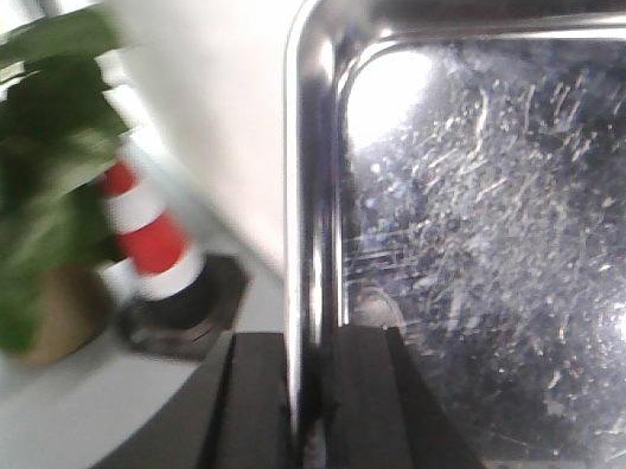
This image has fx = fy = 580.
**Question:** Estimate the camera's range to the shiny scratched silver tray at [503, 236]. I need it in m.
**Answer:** approximately 0.153m

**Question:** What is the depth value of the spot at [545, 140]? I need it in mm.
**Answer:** approximately 155mm

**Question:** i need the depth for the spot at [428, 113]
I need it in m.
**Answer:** approximately 0.156m

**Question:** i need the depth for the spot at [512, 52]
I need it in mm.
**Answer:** approximately 159mm

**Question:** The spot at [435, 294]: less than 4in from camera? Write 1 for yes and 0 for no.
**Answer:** 0

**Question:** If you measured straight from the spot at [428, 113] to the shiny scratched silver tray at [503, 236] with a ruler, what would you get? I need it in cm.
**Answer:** approximately 3.8cm

